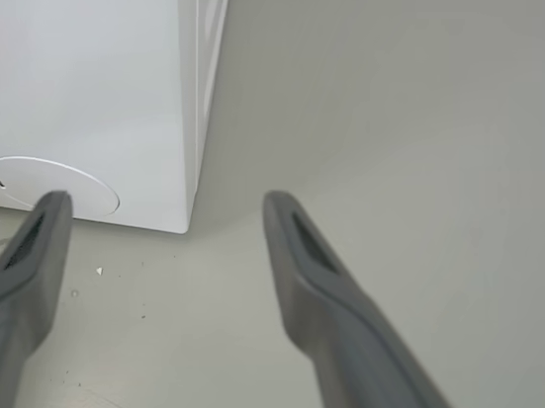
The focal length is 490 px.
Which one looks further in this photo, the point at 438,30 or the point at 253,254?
the point at 438,30

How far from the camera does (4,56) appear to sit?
23.4 cm

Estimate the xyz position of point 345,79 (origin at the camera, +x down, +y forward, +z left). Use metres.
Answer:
(-0.146, 0.590, -0.081)

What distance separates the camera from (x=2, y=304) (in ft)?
0.231

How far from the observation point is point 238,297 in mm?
455

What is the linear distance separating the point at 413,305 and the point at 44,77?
374mm

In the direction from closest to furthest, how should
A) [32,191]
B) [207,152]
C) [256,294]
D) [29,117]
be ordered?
1. [29,117]
2. [32,191]
3. [256,294]
4. [207,152]

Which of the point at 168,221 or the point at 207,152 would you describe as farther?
the point at 207,152

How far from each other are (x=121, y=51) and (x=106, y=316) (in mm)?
277

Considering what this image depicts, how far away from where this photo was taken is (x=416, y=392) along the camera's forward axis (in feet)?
0.241

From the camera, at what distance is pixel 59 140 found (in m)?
0.309

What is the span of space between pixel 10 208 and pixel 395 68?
0.461 meters

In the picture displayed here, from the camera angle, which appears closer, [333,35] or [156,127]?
[156,127]

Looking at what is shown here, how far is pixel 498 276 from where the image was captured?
503 mm

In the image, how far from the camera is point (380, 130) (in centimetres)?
56.2

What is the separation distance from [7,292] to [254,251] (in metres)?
0.407

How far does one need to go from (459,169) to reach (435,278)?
126 millimetres

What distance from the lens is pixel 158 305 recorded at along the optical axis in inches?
17.31

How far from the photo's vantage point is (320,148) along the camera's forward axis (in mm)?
543

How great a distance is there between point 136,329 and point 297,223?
363 mm

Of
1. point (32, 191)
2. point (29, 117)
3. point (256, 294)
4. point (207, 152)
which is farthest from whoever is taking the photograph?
point (207, 152)

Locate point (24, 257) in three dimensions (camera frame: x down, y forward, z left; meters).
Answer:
(0.010, 0.081, 0.044)

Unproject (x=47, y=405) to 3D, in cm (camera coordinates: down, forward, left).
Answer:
(17.2, 38.8, 18.7)
